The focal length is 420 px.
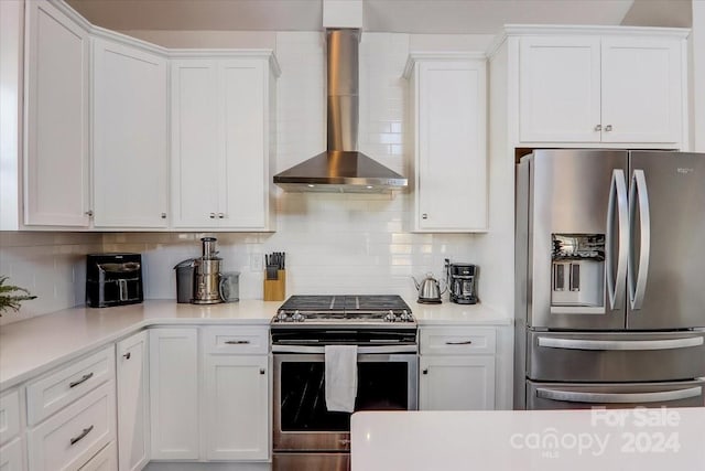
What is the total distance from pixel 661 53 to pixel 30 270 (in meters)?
3.69

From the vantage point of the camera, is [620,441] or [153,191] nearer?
[620,441]

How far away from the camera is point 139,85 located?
250cm

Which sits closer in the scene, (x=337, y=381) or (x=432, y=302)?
(x=337, y=381)

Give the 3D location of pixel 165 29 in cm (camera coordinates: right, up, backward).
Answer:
(-131, 145, -294)

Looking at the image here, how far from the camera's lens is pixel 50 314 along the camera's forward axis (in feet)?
7.81

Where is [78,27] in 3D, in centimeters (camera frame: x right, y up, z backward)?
(-144, 110, -220)

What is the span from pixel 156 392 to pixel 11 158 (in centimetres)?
135

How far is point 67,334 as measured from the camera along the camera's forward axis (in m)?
1.94

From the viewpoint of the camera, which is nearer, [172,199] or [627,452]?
[627,452]

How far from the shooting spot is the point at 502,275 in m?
2.44

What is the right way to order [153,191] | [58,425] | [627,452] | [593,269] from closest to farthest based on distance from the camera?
[627,452], [58,425], [593,269], [153,191]

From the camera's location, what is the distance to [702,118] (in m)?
2.45

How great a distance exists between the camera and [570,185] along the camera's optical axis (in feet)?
6.73

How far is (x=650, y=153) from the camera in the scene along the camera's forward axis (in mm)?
2037

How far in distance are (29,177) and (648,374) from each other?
10.1ft

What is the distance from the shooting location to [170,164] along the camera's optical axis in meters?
2.62

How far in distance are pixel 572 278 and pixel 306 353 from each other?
1426mm

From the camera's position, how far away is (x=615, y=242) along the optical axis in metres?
2.02

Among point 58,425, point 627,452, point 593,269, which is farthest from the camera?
point 593,269

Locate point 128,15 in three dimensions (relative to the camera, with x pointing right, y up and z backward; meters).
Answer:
(-1.52, 1.48, -2.83)

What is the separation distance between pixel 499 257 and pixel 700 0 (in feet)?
6.24

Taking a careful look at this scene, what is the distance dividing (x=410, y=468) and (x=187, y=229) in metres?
2.19
